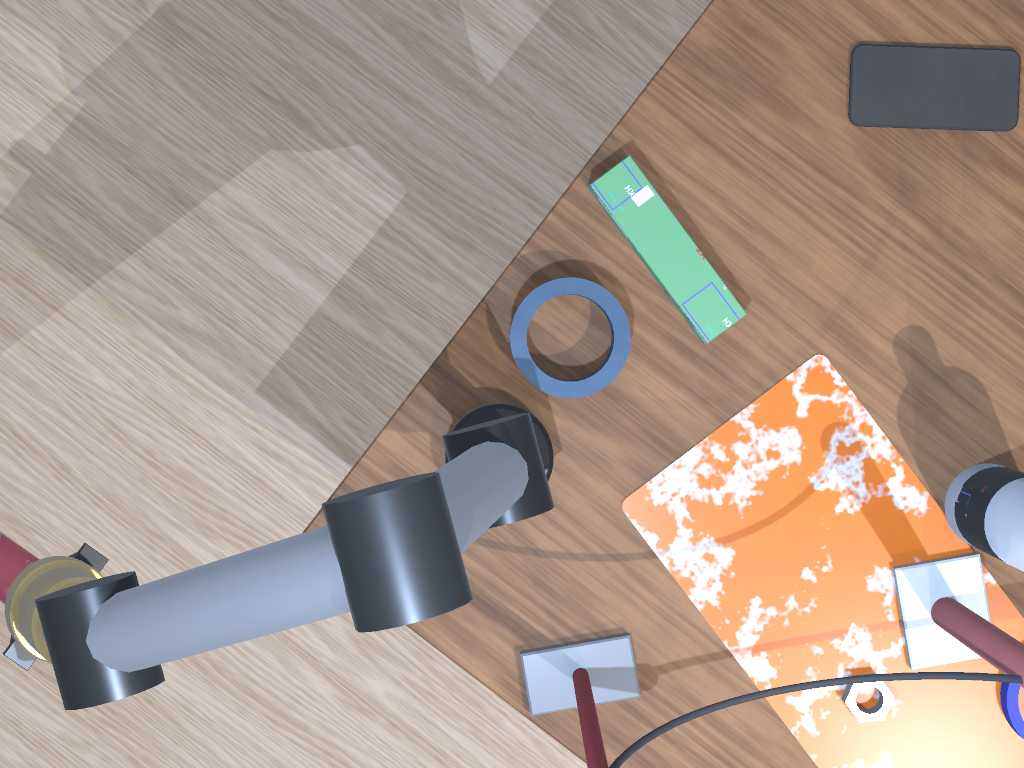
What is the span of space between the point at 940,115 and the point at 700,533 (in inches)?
16.78

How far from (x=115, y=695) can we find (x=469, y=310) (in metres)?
1.373

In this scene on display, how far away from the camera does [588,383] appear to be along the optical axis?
173.4cm

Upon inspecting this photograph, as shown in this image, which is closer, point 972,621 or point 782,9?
point 972,621

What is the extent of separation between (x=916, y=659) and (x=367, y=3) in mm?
1294

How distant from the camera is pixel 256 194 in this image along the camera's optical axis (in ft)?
8.792

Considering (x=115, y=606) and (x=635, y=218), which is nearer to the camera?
(x=115, y=606)

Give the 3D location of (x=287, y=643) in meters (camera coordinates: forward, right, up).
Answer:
(2.701, -0.303, -0.350)

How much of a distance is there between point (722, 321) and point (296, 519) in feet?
3.582

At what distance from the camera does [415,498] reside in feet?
3.826

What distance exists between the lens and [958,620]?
5.493ft

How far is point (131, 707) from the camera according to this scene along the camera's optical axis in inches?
106.47

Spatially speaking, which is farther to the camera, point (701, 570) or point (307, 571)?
point (701, 570)

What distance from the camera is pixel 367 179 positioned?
267.9cm

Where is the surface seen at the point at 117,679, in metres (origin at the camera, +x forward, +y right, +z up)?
(1.367, -0.270, -0.202)

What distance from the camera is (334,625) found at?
2700mm

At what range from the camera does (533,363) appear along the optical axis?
173.3 cm
